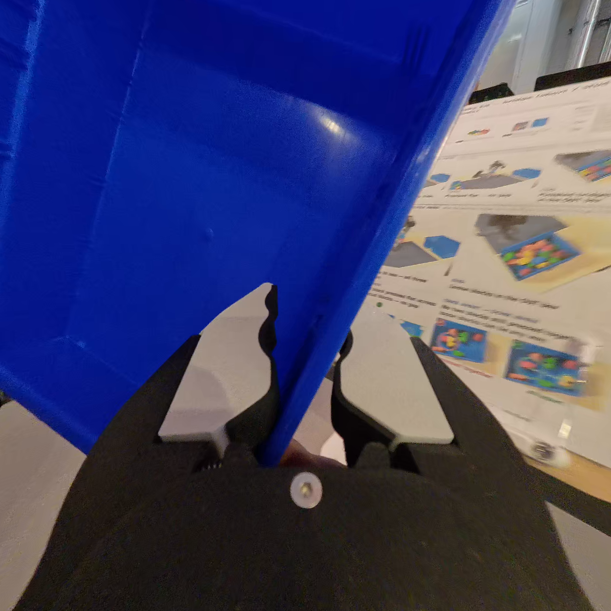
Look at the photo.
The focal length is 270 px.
Input: At what distance from the camera does the point at [356, 85] appear? [cm] Reply in plain English.
Output: Roughly 14.9 centimeters.
Input: In this picture, how far from the camera is the point at [545, 16]? [cm] Reply in plain English.
Output: The point at [545, 16] sits about 239.9 centimeters away.
Input: What's the z-distance of the point at [107, 370] from the camera? [cm] Reply in plain English.
Output: The depth is 20.4 centimeters.
Input: How far is the point at [328, 320] from me, looking through this camera? [cm] Reply in plain English.
Output: The depth is 8.8 centimeters.
